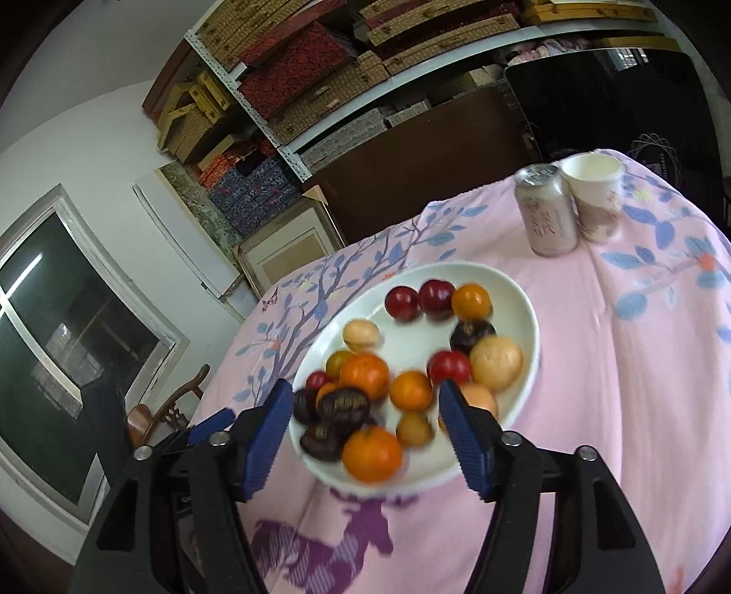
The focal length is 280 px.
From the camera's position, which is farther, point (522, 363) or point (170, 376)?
point (170, 376)

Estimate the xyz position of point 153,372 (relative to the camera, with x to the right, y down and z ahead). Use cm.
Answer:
(-105.3, 29.8, 106.8)

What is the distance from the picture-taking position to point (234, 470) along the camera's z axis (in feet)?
0.213

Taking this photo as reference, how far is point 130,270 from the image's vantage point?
0.974 meters

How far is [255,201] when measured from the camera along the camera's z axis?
1.333 metres

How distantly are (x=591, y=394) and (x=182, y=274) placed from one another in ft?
5.097

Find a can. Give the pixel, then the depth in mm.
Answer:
(546, 210), 229 mm

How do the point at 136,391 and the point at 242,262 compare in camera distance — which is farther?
the point at 242,262

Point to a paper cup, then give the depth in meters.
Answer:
[594,201], 0.195 meters

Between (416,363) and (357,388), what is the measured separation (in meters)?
0.072

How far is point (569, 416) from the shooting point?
153 mm

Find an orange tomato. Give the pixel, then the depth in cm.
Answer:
(471, 301), 24.4 cm

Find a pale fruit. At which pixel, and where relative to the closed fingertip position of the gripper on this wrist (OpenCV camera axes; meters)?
[360, 333], offset (-0.008, -0.013, 0.179)

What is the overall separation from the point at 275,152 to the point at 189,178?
597 mm

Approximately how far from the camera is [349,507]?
0.199 meters

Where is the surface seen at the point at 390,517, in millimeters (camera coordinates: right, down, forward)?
(18, 160, 176)

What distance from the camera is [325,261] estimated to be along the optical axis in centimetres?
61.7

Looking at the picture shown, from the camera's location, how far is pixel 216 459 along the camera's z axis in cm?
6.3

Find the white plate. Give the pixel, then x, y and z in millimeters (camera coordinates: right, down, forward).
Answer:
[525, 315], at (129, 3, 206)

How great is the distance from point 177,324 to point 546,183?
1469mm

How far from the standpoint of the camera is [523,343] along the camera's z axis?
196 mm

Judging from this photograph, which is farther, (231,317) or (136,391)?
(231,317)
